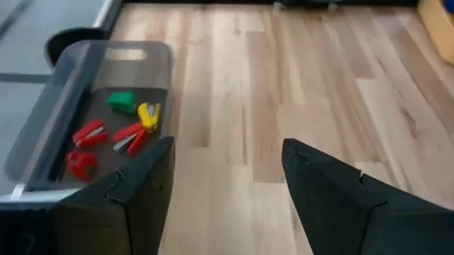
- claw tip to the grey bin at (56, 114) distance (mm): 293
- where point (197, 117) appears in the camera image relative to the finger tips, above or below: above
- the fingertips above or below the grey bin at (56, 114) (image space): below
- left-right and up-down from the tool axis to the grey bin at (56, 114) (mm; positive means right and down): (-196, 64)
